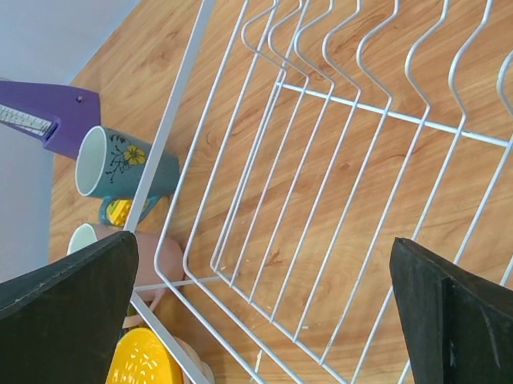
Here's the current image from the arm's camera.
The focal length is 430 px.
For alignment with the rack at (334,156), the direction of travel is right.
Along the camera's viewing axis, the rack at (334,156) is 0.373 meters out.
